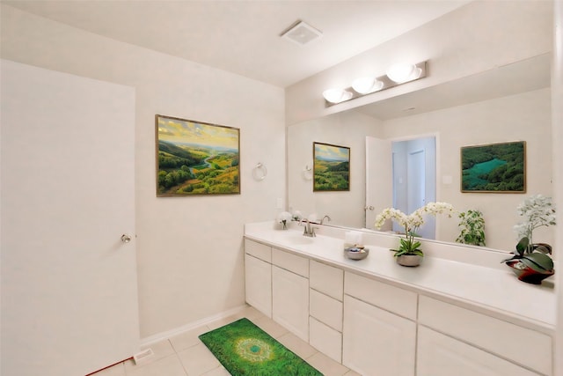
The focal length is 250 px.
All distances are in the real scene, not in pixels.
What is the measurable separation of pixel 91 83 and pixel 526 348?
9.19ft

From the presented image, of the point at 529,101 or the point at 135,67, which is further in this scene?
the point at 135,67

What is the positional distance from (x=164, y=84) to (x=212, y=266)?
1704mm

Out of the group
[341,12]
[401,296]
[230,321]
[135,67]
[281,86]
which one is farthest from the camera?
[281,86]

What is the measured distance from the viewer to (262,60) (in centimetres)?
227

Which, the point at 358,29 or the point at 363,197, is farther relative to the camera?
the point at 363,197

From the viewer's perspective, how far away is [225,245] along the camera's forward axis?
8.28 ft

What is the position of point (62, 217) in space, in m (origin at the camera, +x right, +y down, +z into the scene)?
(-1.47, 0.20, 1.68)

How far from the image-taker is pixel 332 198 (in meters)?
2.51

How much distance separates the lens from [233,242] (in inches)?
102

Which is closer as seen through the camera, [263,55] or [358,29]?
[358,29]

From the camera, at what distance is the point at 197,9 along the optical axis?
5.35 feet

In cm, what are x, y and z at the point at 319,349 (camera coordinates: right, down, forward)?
(28, 118, 184)

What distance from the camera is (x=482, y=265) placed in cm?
151

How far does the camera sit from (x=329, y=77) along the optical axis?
2.44 meters

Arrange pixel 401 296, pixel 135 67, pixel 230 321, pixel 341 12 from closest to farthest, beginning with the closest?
pixel 401 296 → pixel 341 12 → pixel 135 67 → pixel 230 321

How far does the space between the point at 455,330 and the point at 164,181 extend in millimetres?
2181

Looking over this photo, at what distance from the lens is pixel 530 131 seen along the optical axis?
4.49ft

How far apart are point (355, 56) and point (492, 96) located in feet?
3.63

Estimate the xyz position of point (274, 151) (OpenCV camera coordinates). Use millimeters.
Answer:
(-85, -412, 2859)

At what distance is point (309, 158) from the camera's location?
8.91 feet

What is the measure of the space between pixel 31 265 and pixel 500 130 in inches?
117

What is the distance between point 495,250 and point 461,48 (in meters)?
1.26
